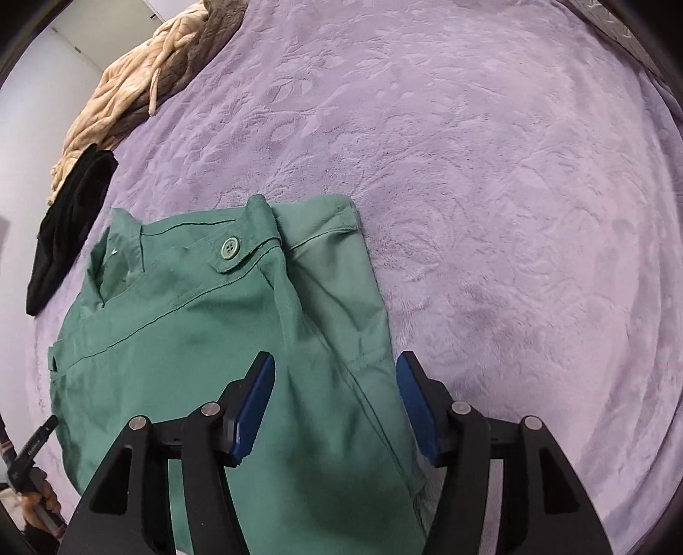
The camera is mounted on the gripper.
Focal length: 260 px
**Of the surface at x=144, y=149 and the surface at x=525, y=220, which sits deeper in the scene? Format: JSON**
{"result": "surface at x=144, y=149"}

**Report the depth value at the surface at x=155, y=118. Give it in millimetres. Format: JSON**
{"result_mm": 310}

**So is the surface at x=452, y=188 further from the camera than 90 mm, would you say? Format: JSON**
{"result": true}

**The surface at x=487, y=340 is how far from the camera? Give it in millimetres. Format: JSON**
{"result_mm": 128}

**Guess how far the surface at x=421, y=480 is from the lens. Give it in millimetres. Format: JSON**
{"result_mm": 115}

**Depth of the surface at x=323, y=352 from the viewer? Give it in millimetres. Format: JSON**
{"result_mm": 134}

